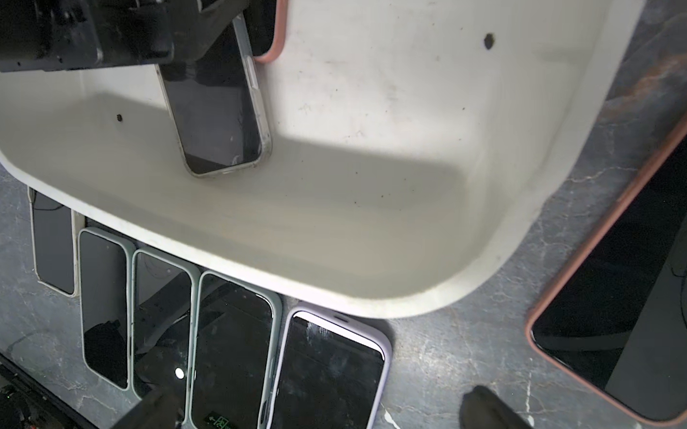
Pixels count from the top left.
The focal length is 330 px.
Question: Give me the range from the camera to pixel (572, 375).
A. 4.0 centimeters
B. 10.9 centimeters
C. 6.6 centimeters
D. 18.1 centimeters
Answer: D.

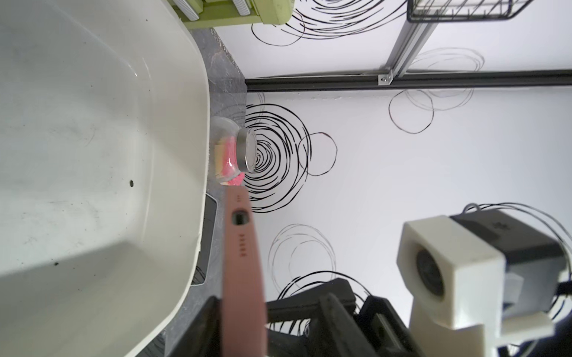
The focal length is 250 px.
Question: Give me the range from the camera to pixel (553, 280).
A. 90.5 centimeters
B. 43.4 centimeters
C. 20.8 centimeters
D. 10.0 centimeters
Answer: D.

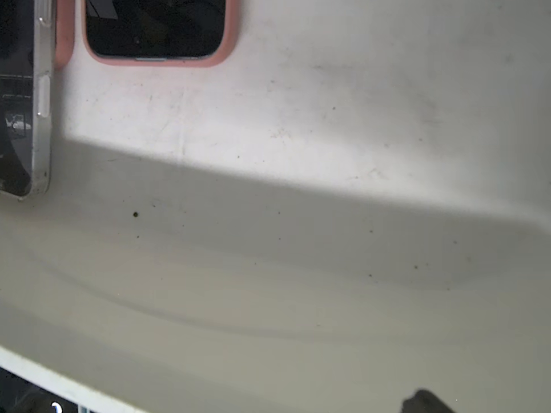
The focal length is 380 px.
Question: Give me the range from the camera to pixel (344, 246).
A. 35.4 centimeters
B. 17.1 centimeters
Answer: B.

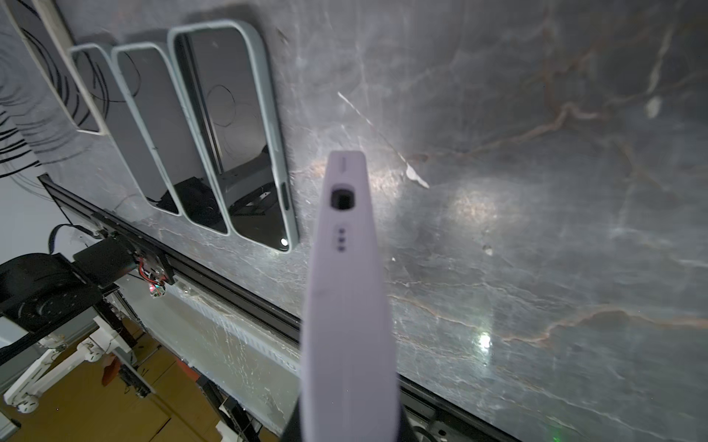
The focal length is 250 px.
Question: Give me the range from the camera to pixel (611, 403).
A. 14.6 centimeters
B. 9.6 centimeters
Answer: A.

